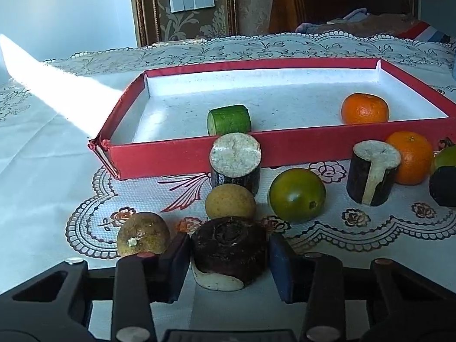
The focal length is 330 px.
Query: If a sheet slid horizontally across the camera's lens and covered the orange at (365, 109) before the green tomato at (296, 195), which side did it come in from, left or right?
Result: right
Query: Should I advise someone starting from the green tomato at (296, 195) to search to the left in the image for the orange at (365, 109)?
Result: no
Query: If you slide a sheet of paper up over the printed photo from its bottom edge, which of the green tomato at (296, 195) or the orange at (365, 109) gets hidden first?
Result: the green tomato
